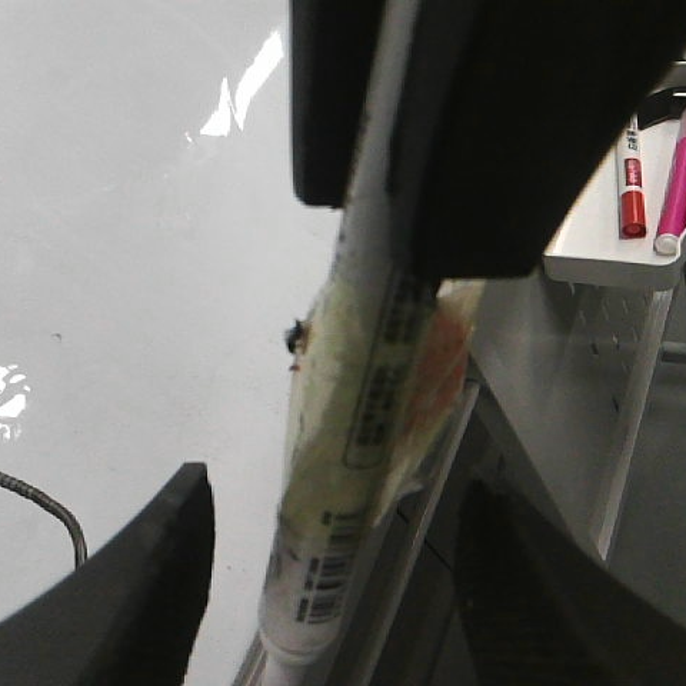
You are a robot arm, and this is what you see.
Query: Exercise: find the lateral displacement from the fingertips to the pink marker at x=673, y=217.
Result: right by 8.6 in
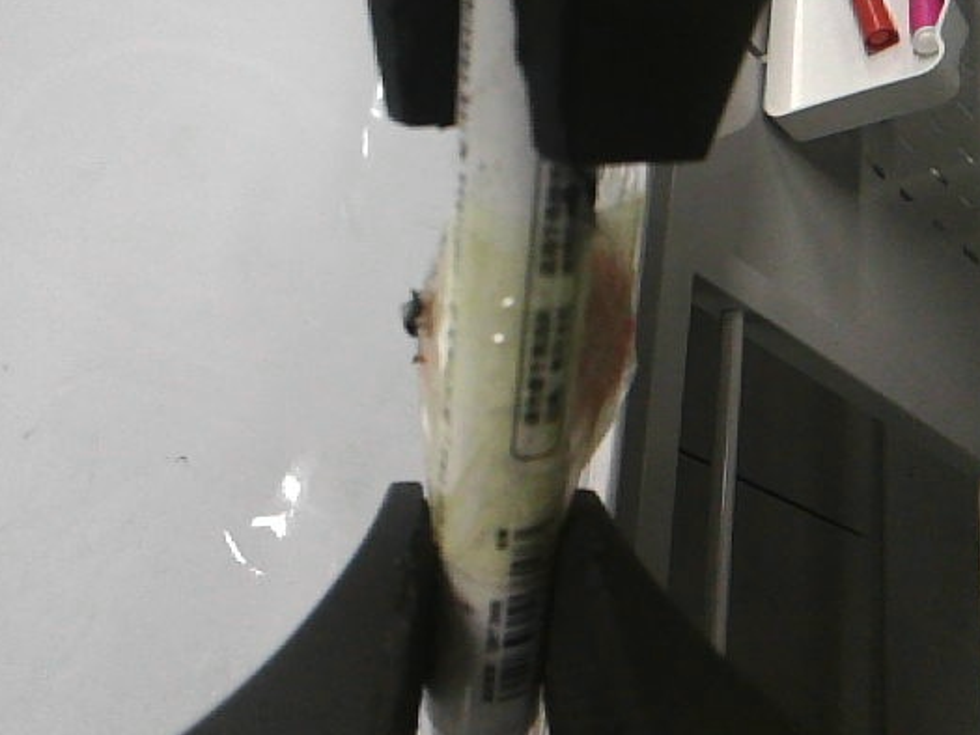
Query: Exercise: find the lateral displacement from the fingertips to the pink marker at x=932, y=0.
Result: right by 8.1 in
